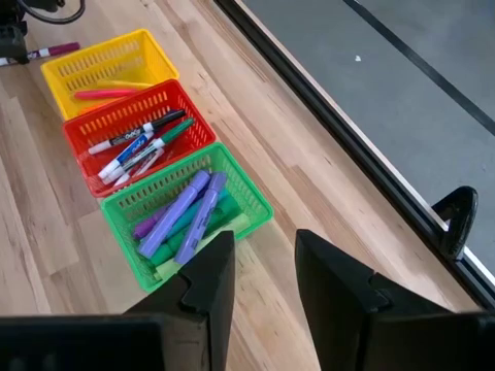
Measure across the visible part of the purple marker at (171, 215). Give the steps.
Actual size ≈ 11.6 cm
Edges: (142, 253), (206, 172)
Size in the image = sqrt((206 - 142)^2 + (253 - 172)^2) = 103 px
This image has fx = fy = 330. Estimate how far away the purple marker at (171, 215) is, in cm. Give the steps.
Distance = focal length * actual size / size in the image = 330 * 11.6 / 103 = 37.2 cm
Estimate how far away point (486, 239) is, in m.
1.334
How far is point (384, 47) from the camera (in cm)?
185.1
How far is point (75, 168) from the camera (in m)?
0.432
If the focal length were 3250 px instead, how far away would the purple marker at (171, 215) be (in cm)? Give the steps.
Distance = focal length * actual size / size in the image = 3250 * 11.6 / 103 = 366.0 cm
